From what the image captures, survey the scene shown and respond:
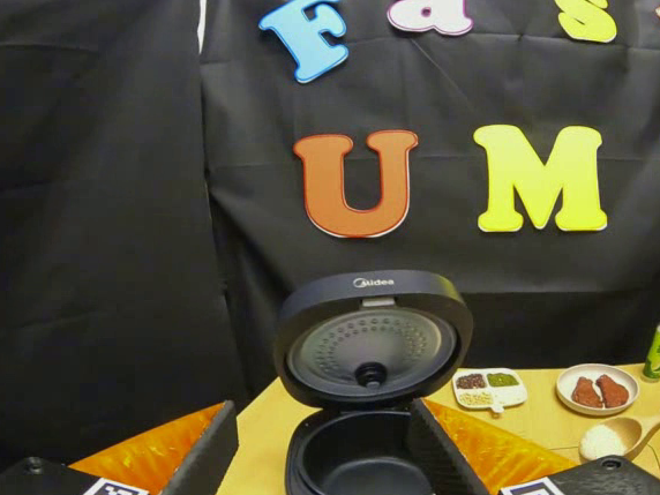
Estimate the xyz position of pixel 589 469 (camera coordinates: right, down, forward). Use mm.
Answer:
(69, 68, 63)

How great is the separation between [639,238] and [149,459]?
1.027 metres

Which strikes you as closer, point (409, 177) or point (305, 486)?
point (305, 486)

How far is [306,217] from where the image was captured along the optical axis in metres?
0.952

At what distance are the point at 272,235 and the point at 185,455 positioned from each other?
0.896m

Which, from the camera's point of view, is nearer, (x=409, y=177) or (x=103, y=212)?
(x=103, y=212)

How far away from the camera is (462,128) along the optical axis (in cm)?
80.4

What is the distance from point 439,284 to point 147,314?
0.747 meters

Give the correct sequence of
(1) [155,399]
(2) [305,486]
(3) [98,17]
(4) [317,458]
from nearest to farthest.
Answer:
(2) [305,486], (4) [317,458], (3) [98,17], (1) [155,399]

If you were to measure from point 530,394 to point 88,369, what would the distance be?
967mm

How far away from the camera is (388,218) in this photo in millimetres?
896

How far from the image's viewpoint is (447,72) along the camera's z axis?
78.2cm

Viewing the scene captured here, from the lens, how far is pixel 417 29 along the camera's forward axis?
30.29 inches

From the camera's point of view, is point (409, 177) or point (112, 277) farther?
point (409, 177)

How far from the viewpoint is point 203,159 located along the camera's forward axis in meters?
0.942

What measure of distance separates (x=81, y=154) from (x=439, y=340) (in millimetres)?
802

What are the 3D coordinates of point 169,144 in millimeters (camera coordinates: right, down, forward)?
(-413, -298, 847)

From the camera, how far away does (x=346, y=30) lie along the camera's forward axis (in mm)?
826

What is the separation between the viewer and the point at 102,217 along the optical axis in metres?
0.714

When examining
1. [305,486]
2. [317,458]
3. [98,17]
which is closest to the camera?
[305,486]

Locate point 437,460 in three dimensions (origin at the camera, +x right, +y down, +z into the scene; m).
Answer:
(0.037, 0.085, 0.105)

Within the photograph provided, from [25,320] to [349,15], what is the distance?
3.756 ft

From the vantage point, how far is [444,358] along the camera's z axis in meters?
0.404
